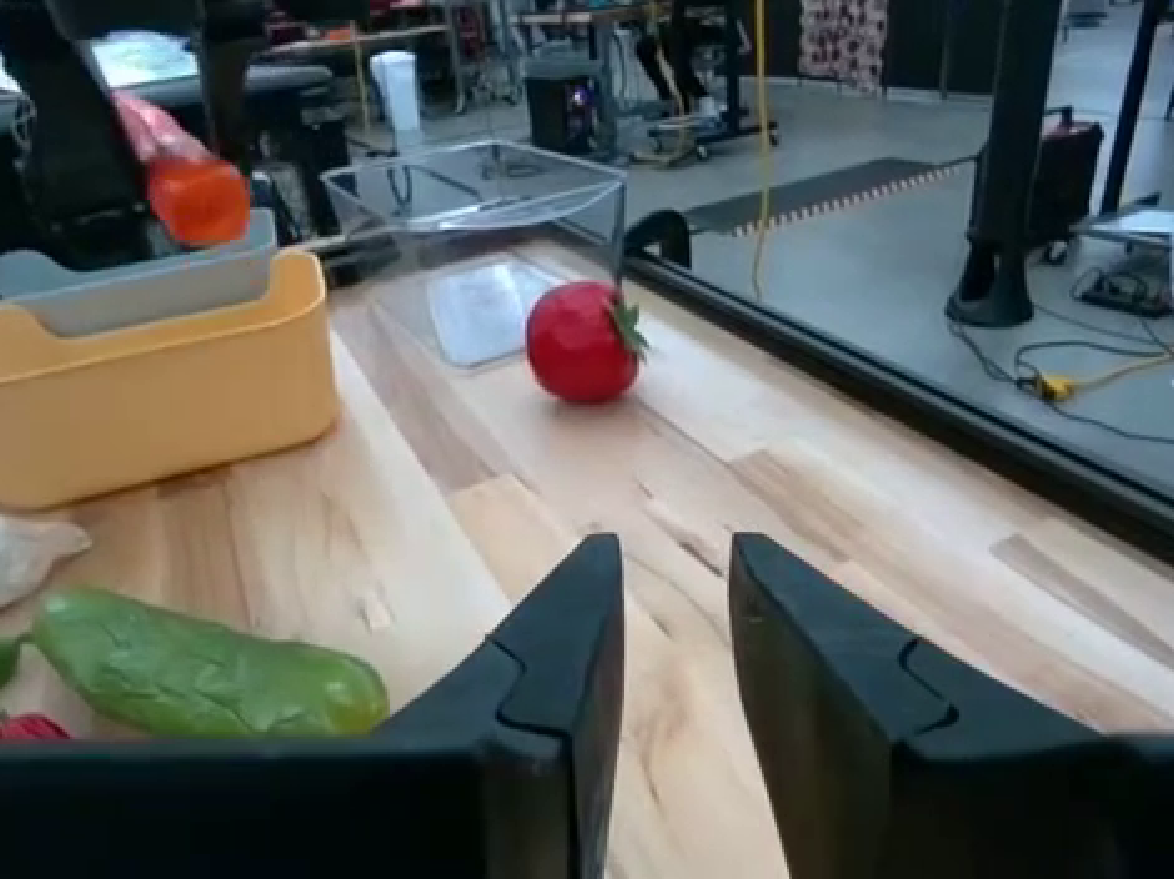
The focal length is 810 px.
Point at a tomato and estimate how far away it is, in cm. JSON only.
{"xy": [585, 343], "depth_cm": 44.6}
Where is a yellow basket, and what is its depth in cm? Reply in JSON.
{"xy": [86, 415], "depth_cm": 40.2}
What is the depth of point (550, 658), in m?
0.071
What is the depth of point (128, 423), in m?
0.413
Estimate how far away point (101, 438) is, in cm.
41.2
